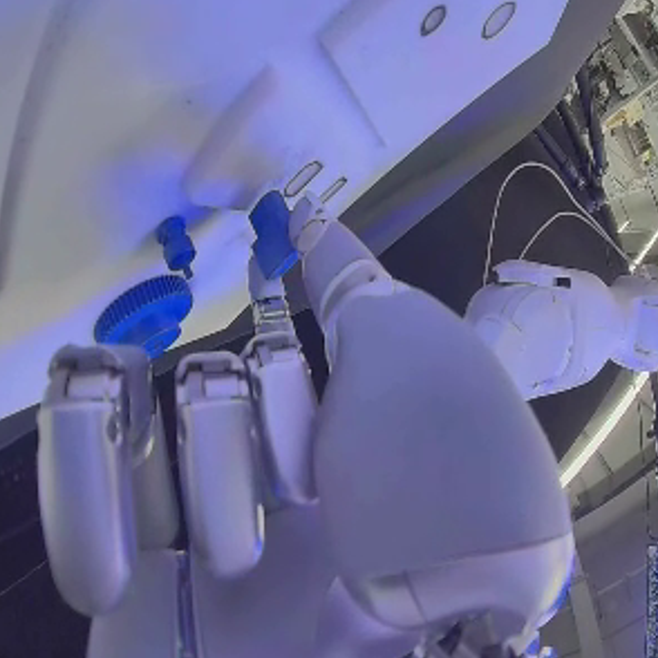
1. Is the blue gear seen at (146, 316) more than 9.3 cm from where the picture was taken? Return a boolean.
true
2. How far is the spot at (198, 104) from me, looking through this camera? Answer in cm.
about 7.9 cm
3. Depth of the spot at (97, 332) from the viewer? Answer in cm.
about 13.8 cm
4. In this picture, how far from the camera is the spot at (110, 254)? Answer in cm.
about 10.5 cm
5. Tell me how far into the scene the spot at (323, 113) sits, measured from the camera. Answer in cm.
about 11.8 cm
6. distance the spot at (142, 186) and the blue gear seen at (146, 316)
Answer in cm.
about 7.4 cm
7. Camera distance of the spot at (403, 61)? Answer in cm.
about 10.7 cm
